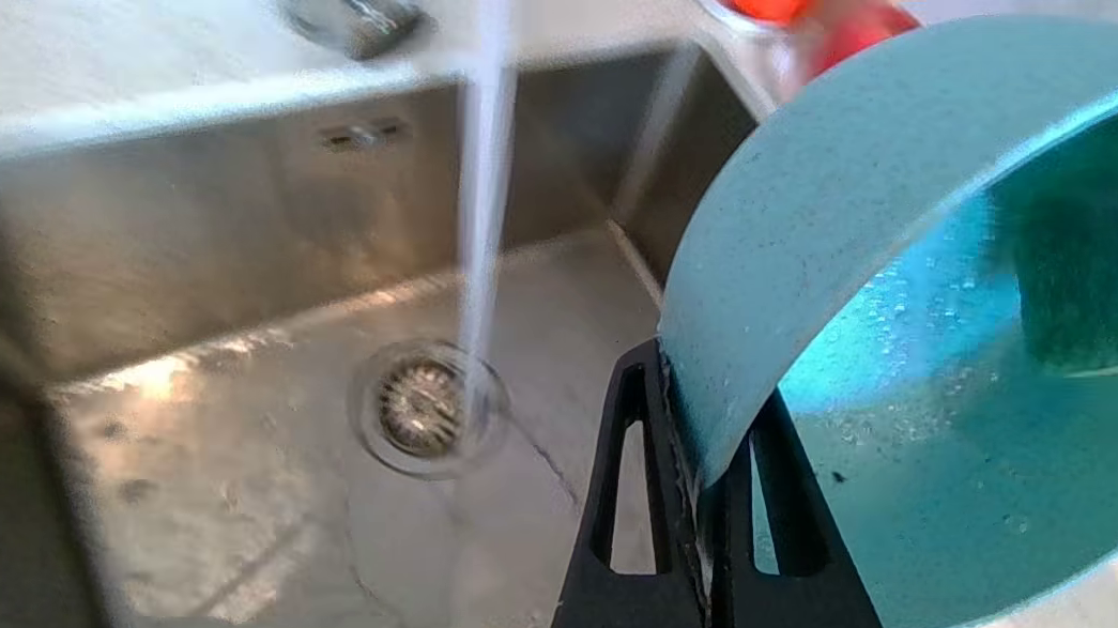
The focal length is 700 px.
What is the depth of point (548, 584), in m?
0.515
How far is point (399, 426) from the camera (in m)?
0.536
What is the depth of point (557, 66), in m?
0.448
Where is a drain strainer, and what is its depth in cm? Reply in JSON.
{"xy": [420, 431], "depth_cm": 53.8}
